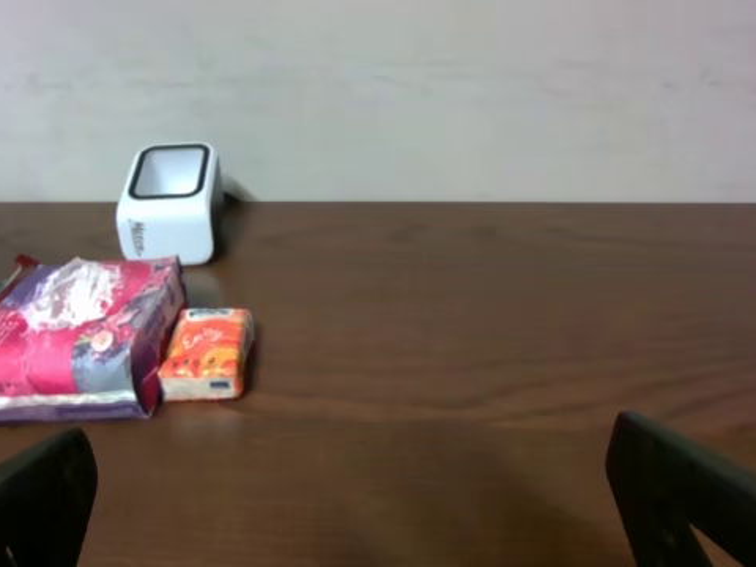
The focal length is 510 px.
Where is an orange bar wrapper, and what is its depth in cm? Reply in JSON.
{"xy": [213, 336], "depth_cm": 34.3}
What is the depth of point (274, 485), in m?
0.280
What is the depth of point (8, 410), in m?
0.310
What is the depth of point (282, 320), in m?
0.413
